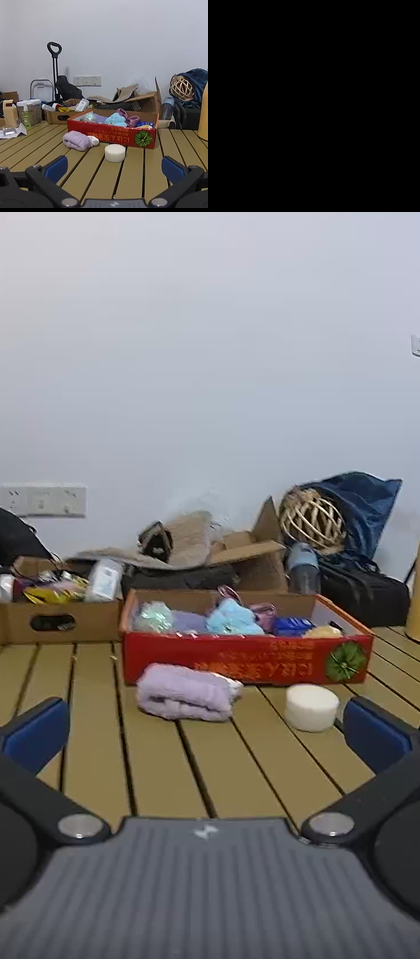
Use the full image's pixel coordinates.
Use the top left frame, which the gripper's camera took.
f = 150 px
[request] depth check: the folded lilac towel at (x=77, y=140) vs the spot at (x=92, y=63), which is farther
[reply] spot at (x=92, y=63)
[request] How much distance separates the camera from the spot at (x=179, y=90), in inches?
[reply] 39.1
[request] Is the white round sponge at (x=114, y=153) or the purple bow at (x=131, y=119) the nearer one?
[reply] white round sponge
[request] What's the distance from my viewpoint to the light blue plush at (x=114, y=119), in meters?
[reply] 0.613
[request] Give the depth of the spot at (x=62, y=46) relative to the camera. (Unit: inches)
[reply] 52.5
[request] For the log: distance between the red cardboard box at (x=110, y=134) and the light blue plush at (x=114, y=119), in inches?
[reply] 4.6
